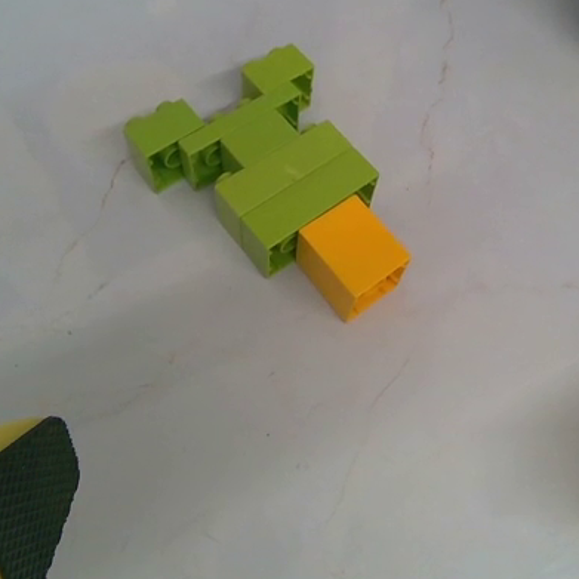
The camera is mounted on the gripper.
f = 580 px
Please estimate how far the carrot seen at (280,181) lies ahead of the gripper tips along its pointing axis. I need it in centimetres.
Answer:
17.0 cm ahead.
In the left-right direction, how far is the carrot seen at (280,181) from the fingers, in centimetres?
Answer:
My estimate is 3.2 cm left.
